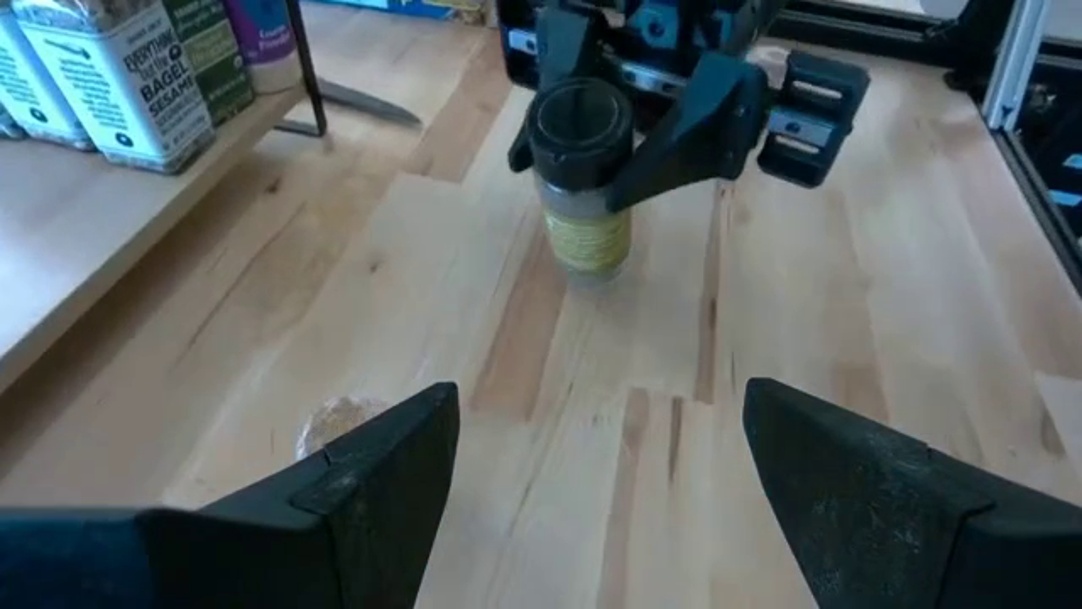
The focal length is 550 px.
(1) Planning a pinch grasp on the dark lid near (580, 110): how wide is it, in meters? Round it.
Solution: 0.04 meters
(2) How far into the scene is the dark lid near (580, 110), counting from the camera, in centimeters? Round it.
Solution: 21 centimeters
